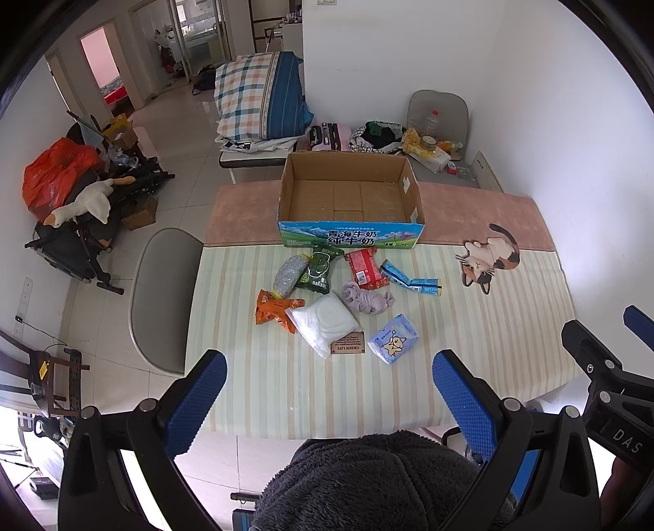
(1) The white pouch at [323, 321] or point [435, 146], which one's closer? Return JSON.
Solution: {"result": "white pouch at [323, 321]"}
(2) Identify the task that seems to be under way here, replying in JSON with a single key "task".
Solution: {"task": "packing the small items on the table into the cardboard box, or unpacking them from it"}
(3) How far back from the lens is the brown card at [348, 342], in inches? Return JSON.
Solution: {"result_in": 20.9}
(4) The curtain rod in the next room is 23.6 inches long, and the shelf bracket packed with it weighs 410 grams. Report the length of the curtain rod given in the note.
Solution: 23.6 inches
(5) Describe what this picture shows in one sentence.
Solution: A fisheye view shows a table with a striped cover holding an open cardboard box and a cluster of small packets, with black and blue gripper arms in the foreground and chairs and a hallway beyond.
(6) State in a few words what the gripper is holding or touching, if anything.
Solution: Nothing; the grippers look empty.
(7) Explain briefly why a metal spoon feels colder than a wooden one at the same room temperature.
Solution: Metal conducts heat away from your hand faster than wood does.
